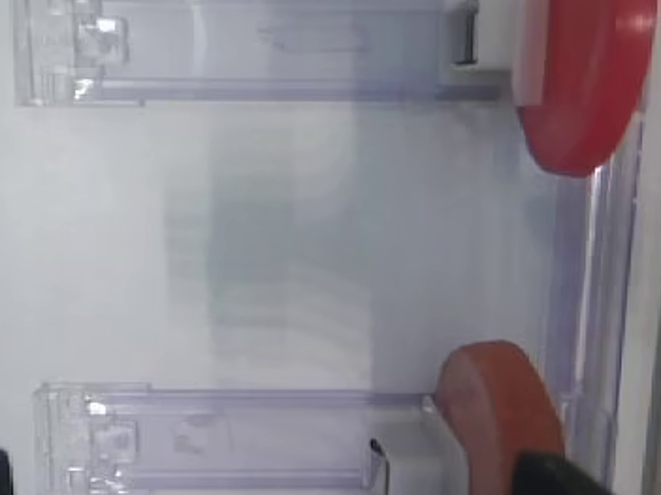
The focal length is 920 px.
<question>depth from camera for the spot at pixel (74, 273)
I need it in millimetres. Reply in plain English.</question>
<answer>From where the picture was taken, the spot at pixel (74, 273) is about 287 millimetres away.</answer>
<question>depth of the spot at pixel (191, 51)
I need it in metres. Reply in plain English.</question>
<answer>The z-distance from the camera to the spot at pixel (191, 51) is 0.280 metres.</answer>
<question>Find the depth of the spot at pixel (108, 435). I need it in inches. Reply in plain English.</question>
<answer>The z-distance from the camera to the spot at pixel (108, 435) is 11.7 inches.</answer>
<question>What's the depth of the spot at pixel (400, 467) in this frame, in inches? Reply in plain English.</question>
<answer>The spot at pixel (400, 467) has a depth from the camera of 10.4 inches.</answer>
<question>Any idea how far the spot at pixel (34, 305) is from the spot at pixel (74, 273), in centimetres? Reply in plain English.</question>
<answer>The distance of the spot at pixel (34, 305) from the spot at pixel (74, 273) is about 1.6 centimetres.</answer>
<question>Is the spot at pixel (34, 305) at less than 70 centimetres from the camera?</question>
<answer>yes</answer>
